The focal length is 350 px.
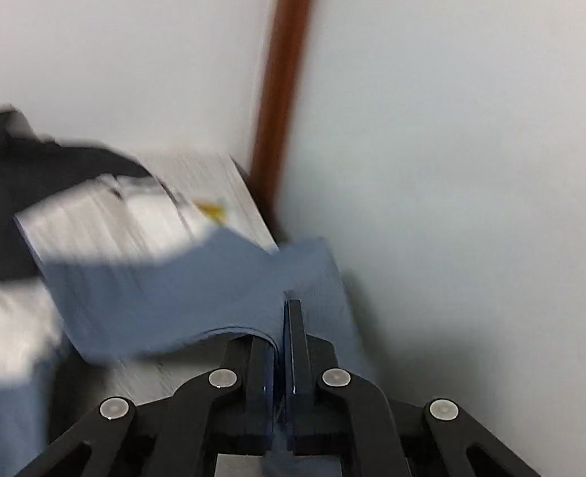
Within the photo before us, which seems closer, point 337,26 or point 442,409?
point 442,409

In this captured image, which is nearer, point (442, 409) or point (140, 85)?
point (442, 409)

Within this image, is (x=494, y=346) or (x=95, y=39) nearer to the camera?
(x=494, y=346)

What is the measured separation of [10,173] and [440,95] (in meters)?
0.572

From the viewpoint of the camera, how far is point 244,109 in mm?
600

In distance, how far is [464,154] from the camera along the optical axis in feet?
0.902

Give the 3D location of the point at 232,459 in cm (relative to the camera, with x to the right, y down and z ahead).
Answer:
(-4.0, 15.4, 20.4)

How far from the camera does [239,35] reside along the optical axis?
0.516 metres

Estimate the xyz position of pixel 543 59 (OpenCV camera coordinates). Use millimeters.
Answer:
(190, -129, 183)

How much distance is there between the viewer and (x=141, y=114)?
531 millimetres

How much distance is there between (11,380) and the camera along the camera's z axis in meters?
0.182

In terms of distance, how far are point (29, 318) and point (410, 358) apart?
37.8 cm

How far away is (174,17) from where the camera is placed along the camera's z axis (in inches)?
18.06

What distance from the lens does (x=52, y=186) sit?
1.289 ft

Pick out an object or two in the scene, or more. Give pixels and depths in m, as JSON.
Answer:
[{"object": "brown wooden post", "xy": [294, 35], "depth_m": 0.507}]

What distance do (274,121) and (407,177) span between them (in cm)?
31.9

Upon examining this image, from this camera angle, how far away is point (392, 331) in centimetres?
38.0

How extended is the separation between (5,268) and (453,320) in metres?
0.447
